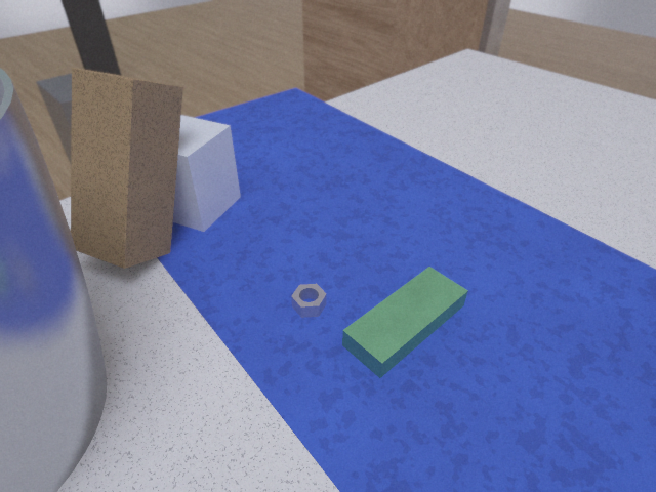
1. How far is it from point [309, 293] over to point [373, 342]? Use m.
0.06 metres
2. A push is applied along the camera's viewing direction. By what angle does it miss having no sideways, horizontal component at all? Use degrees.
50 degrees
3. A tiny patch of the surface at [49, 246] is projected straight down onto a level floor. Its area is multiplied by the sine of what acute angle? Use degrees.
4 degrees
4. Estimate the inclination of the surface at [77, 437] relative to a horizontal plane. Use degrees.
80 degrees
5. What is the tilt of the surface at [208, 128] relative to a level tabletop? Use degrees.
0 degrees
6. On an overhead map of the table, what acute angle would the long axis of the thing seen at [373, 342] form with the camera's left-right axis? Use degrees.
42 degrees
